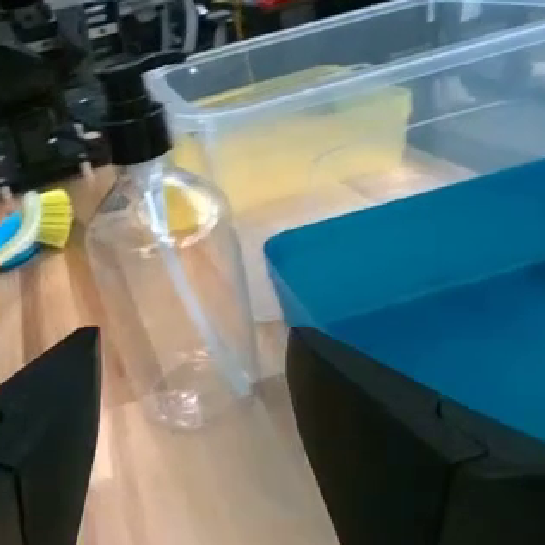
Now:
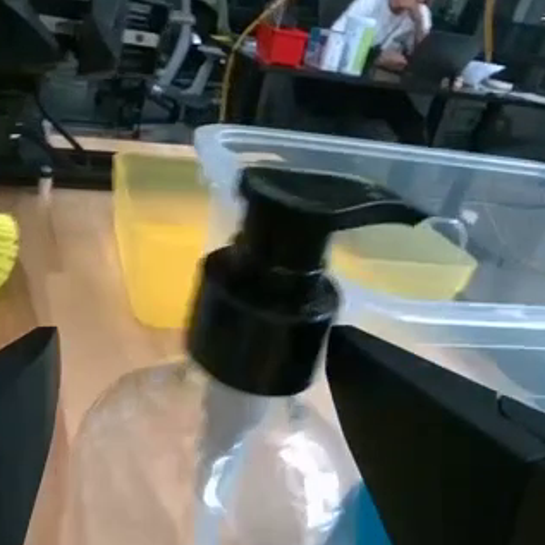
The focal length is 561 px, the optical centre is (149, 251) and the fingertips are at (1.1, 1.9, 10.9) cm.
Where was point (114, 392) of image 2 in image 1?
[101, 207]
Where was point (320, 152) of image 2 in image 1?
[250, 51]
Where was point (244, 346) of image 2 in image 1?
[129, 142]
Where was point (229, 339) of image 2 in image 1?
[122, 141]
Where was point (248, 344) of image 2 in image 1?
[130, 139]
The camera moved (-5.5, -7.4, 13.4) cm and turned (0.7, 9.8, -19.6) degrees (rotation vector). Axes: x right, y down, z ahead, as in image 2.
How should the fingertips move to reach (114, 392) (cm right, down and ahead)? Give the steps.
Match in image 1: (101, 207)
Lens distortion: small
With the camera's turn undone = (101, 207) rotated by (-0.7, -9.8, 19.6) degrees = (21, 182)
Disparity in y = 182 - 392 = -210 px
Pixels from centre = 182 - 251 = -69 px
Depth = (focal length × move down - pixels from centre × move ahead) / disparity = (561 × (-7.4) - (-69) × 13.4) / (-210) = (-4151.4 - (-924.6)) / (-210) = -3226.8 / (-210) = 15.4 cm
Right of the camera = (x - centre x) × depth / focal length = (114 - 149) × 15.4 / 561 = -1.0 cm
Down from the camera = (y - centre y) × depth / focal length = (392 - 251) × 15.4 / 561 = 3.9 cm
Offset = (right, down, depth) - fingertips = (-1.0, 3.9, 15.4) - (1.1, 1.9, 10.9) = (-2.1, 2.0, 4.5) cm
Would closing now pinch that exact spot? no
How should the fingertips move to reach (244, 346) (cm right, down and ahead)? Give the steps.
Match in image 1: (129, 142)
Lens distortion: small
With the camera's turn undone = (129, 142) rotated by (-0.7, -9.8, 19.6) degrees = (71, 131)
Disparity in y = 131 - 346 = -215 px
Pixels from centre = 131 - 251 = -120 px
Depth = (focal length × move down - pixels from centre × move ahead) / disparity = (561 × (-7.4) - (-120) × 13.4) / (-215) = (-4151.4 - (-1608)) / (-215) = -2543.4 / (-215) = 11.8 cm
Right of the camera = (x - centre x) × depth / focal length = (244 - 149) × 11.8 / 561 = 2.0 cm
Down from the camera = (y - centre y) × depth / focal length = (346 - 251) × 11.8 / 561 = 2.0 cm
Offset = (right, down, depth) - fingertips = (2.0, 2.0, 11.8) - (1.1, 1.9, 10.9) = (0.9, 0.1, 0.9) cm
Would closing now pinch that exact spot? maybe
